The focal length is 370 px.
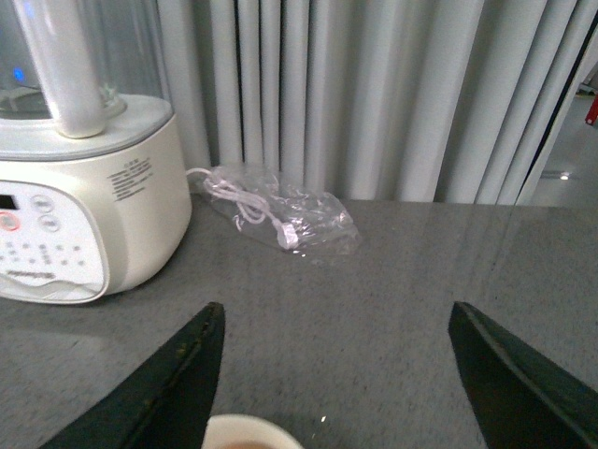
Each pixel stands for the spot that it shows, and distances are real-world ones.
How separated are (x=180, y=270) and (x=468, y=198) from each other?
45.2 cm

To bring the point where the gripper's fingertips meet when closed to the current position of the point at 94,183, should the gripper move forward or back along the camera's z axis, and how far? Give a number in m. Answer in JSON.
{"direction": "forward", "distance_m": 0.189}

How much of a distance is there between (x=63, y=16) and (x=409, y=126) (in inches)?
16.91

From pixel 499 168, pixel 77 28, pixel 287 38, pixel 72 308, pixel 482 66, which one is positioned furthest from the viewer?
pixel 499 168

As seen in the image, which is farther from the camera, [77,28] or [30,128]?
[30,128]

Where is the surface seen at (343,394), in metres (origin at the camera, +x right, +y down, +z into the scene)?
(0.037, 0.140, 0.315)

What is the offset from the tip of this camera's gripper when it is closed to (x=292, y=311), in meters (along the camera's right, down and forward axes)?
(-0.015, 0.064, 0.289)

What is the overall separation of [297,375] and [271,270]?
143 mm

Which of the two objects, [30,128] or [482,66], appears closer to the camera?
[30,128]

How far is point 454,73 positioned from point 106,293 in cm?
48.3

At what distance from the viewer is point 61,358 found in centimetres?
32.0

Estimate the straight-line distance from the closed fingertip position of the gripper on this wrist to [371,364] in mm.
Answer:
269

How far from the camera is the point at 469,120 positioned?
1.703 feet

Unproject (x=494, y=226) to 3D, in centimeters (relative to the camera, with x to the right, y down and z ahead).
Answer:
(29.9, -0.4, 56.8)

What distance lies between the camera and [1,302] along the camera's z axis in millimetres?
367

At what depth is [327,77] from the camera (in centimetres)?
47.6

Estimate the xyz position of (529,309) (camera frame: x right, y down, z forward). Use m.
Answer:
(0.261, 0.091, 0.420)

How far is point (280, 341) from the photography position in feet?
1.17

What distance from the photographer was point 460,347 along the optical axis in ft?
0.31

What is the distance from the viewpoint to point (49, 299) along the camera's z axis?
1.123 ft

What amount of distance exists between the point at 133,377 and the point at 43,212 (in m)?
0.28

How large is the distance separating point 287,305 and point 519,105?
1.335 ft

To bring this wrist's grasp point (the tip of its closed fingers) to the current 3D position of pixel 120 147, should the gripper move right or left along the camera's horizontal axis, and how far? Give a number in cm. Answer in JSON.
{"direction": "left", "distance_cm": 15.1}

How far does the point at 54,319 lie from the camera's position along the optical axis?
1.164ft

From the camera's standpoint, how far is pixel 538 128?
50.4 cm

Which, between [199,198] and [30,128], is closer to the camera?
[30,128]

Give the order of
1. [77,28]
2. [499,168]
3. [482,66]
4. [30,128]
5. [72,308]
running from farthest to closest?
[499,168] > [482,66] > [72,308] > [30,128] > [77,28]
